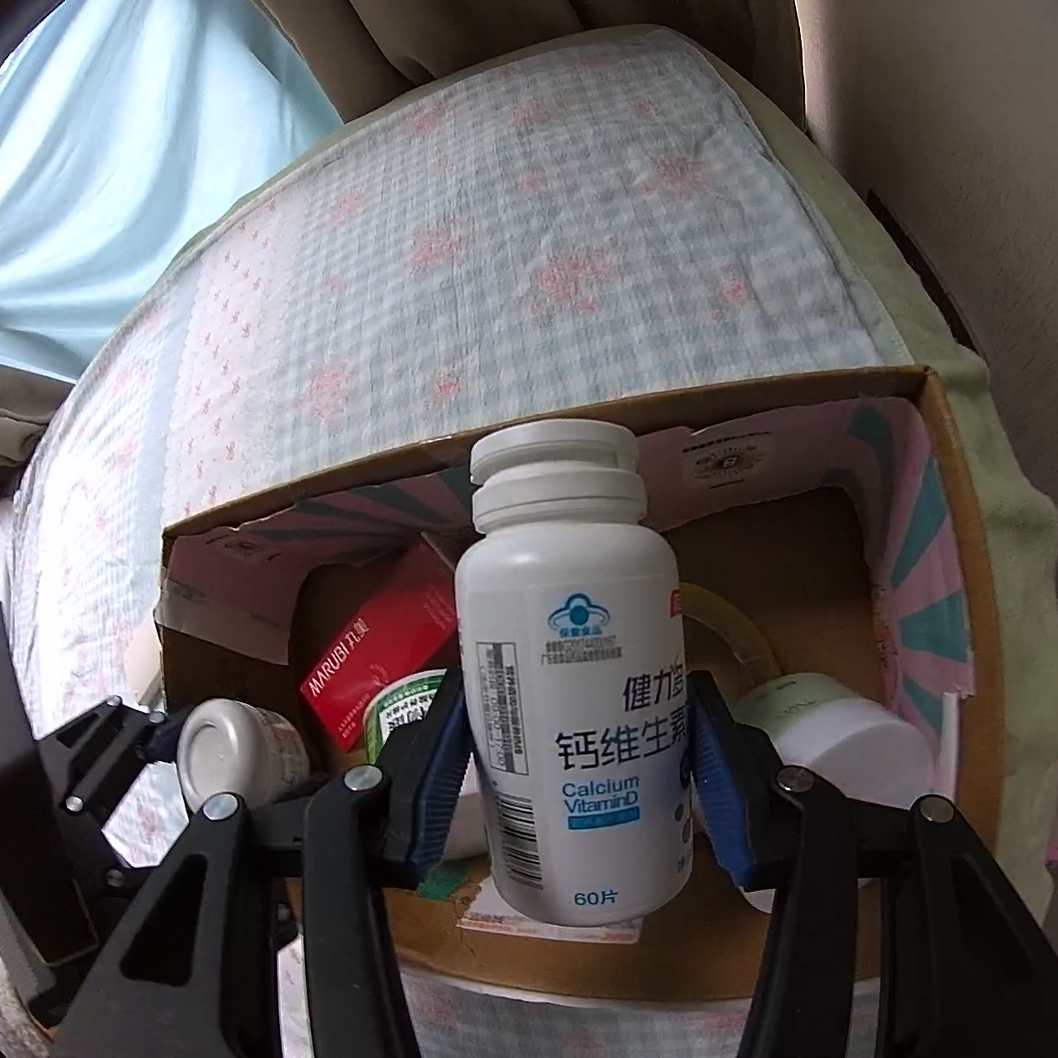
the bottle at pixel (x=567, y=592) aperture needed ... 4.4 cm
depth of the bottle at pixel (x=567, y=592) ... 8.7 cm
